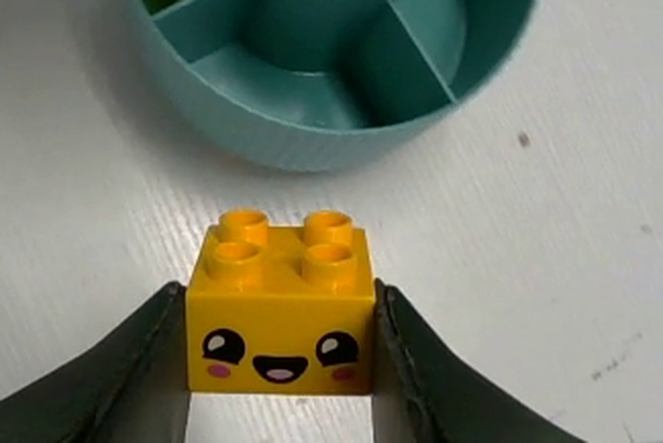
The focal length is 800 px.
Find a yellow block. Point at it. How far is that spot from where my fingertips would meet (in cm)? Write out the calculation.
Where the fingertips would meet: at (282, 303), depth ≈ 14.9 cm
Yellow block: at (282, 294), depth ≈ 13.1 cm
Ahead = object depth - fingertip depth = 13.1 - 14.9 = -1.8 cm
Right of the fingertips ≈ 0.1 cm
Down from the fingertips ≈ -0.3 cm
Straight-line distance = sqrt(ahead^2 + right^2 + down^2) = sqrt((-1.8)^2 + 0.1^2 + (-0.3)^2) = 1.8 cm
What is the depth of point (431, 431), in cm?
8.2
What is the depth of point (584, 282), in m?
0.371
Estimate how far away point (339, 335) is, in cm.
13.3
